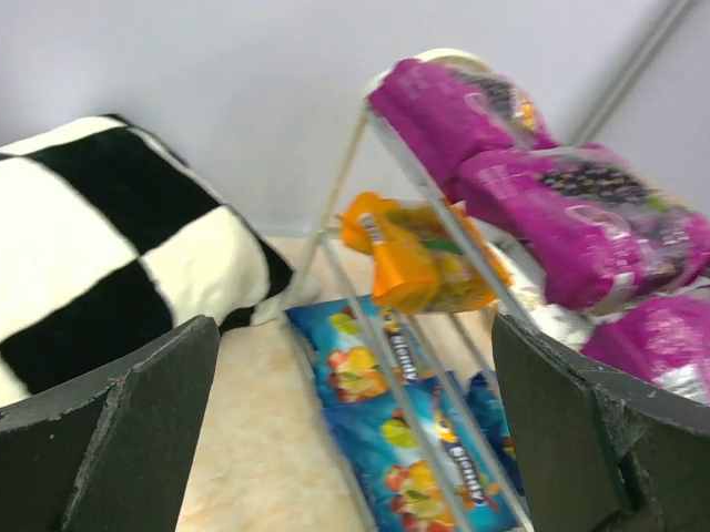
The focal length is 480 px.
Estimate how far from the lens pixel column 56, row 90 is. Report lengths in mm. 595 mm
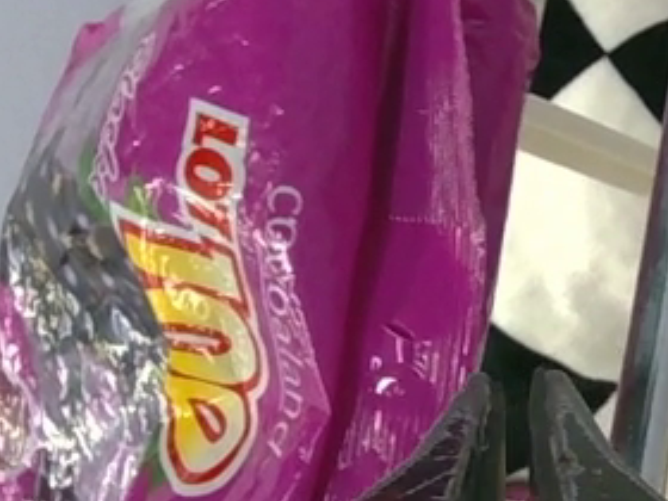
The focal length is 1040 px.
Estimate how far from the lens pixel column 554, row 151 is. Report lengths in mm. 362 mm
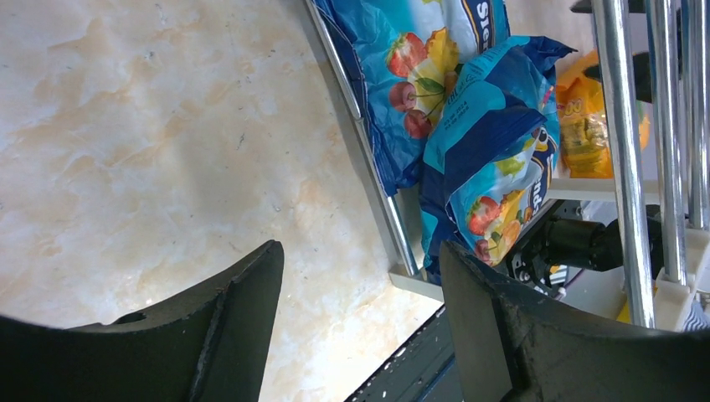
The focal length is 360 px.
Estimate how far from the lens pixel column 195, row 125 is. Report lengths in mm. 219 mm
